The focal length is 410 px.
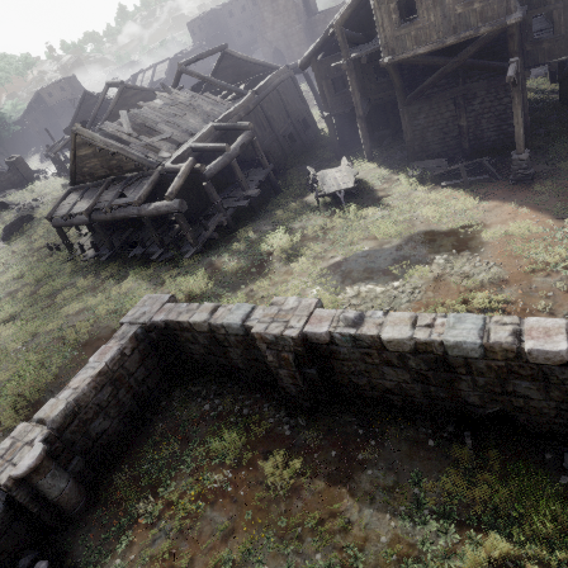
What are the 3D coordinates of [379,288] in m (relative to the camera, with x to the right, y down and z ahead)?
(3.15, 0.10, 13.56)

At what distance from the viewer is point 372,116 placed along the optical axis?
27.8m

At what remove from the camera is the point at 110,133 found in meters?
21.2

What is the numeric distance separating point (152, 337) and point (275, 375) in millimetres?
4155

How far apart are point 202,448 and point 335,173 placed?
49.8ft

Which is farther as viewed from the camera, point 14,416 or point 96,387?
point 14,416

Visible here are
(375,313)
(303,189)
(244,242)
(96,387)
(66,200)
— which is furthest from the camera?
(66,200)

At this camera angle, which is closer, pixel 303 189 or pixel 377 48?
pixel 377 48

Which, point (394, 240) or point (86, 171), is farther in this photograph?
point (86, 171)

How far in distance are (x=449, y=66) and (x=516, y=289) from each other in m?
10.9

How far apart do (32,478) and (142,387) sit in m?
3.43

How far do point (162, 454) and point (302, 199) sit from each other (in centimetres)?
1367

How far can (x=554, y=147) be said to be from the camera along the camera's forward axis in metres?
18.2

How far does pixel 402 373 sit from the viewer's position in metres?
8.63

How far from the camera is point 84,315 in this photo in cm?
1692

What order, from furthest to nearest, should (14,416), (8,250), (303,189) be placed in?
(8,250)
(303,189)
(14,416)

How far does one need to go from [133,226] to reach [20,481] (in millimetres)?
16726

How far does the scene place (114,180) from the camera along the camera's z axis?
22.0m

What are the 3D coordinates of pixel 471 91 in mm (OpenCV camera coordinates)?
(8607, -8902, 18399)

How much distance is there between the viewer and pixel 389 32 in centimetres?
1613

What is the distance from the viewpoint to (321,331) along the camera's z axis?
875cm

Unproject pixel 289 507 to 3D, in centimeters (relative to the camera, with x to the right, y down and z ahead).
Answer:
(10, 445, 848)

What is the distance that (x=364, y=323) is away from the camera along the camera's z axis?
8.56m
